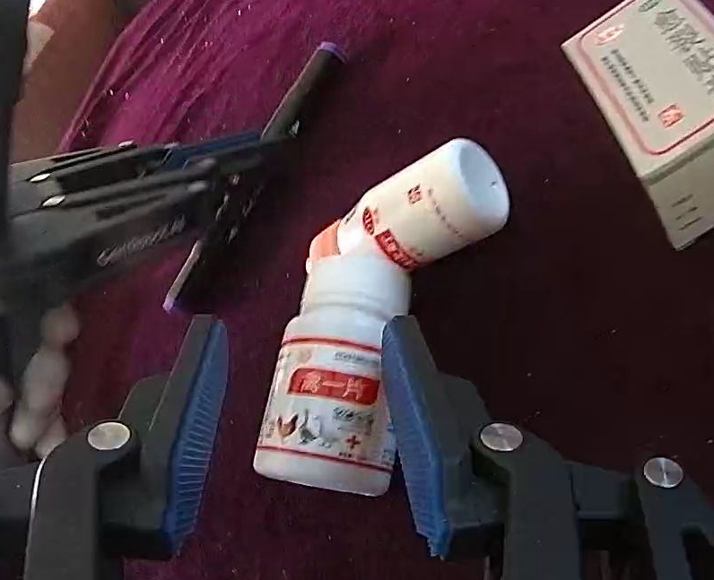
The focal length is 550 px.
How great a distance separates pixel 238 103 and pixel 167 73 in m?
0.202

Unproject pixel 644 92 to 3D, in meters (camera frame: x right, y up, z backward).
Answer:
(0.059, 0.037, -0.096)

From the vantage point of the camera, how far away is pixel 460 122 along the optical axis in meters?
0.180

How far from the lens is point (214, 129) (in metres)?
0.325

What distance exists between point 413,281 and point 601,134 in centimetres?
7.0

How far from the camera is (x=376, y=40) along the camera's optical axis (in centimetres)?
23.8

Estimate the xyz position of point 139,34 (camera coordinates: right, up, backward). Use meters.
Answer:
(-0.305, 0.355, -0.677)

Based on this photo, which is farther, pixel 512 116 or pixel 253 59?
pixel 253 59

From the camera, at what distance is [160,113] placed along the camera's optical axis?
0.420m

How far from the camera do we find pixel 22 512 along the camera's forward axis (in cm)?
6.6

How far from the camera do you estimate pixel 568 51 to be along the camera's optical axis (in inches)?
4.48

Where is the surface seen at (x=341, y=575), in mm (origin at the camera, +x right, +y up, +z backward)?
(-2, -80, -140)

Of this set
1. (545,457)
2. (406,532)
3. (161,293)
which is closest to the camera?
(545,457)

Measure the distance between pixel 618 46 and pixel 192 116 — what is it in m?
0.321

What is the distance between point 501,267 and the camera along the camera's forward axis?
0.148 meters

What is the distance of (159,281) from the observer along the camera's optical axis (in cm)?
29.1

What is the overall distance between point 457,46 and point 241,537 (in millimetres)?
194

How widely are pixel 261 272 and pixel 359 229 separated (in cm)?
8.2

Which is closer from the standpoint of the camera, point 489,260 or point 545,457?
point 545,457

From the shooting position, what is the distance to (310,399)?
0.127 meters

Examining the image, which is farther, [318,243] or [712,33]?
[318,243]

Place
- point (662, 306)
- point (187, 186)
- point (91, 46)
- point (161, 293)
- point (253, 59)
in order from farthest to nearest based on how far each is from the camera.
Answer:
1. point (91, 46)
2. point (253, 59)
3. point (161, 293)
4. point (187, 186)
5. point (662, 306)

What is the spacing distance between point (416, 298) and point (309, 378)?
4.9 centimetres
